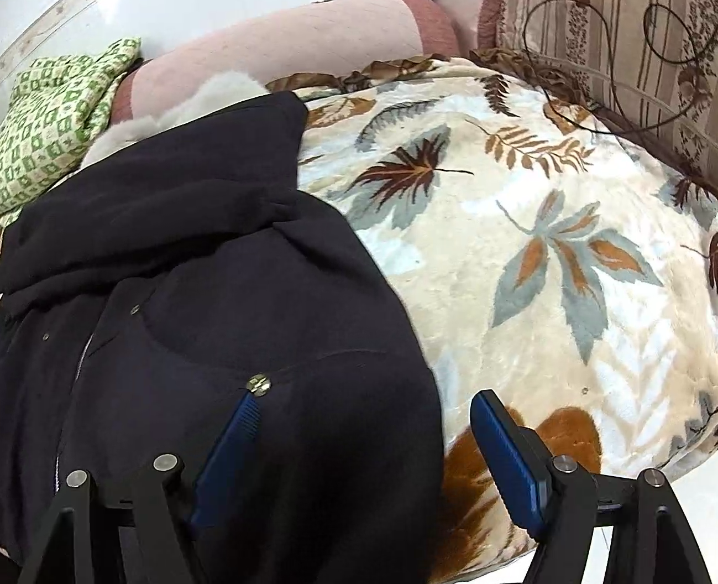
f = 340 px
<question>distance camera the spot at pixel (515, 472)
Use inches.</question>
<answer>It's roughly 2.8 inches from the lens.</answer>
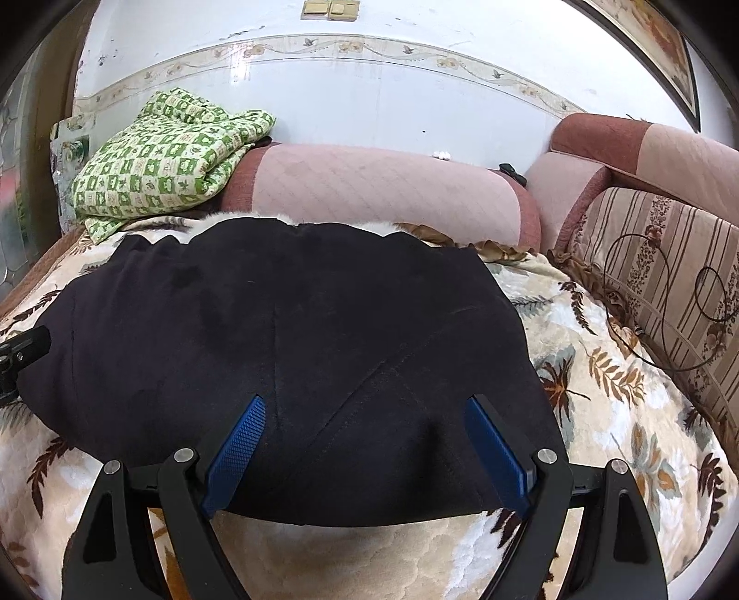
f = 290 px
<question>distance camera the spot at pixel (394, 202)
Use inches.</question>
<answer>It's roughly 22.2 inches from the lens.</answer>
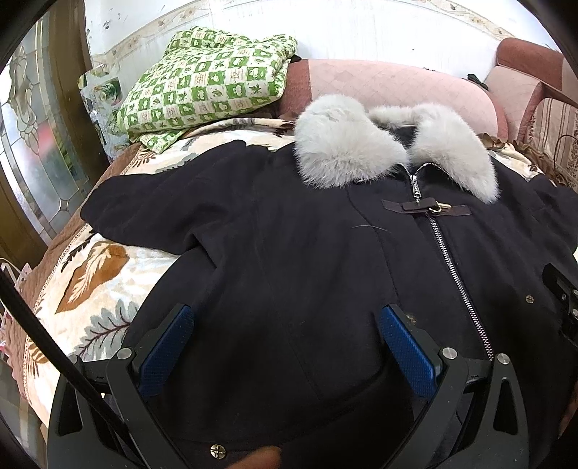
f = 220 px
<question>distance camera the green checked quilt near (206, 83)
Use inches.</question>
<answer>It's roughly 15.8 inches from the lens.</answer>
